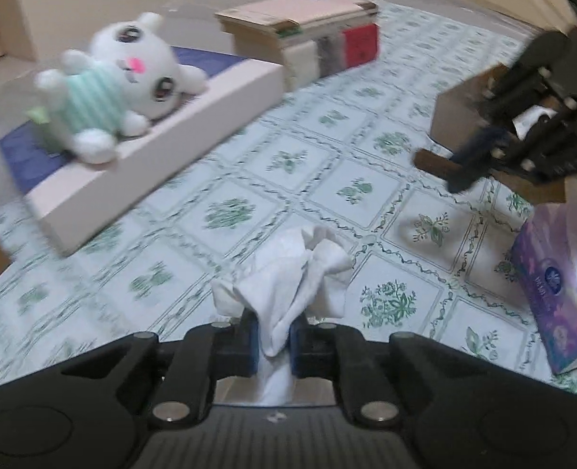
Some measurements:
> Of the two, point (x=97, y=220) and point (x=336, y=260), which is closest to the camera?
Point (x=336, y=260)
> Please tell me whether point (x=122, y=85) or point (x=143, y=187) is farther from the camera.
Point (x=143, y=187)
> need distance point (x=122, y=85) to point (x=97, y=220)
5.3in
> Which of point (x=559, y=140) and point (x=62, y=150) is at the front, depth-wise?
Point (x=559, y=140)
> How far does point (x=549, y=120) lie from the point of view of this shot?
6.5in
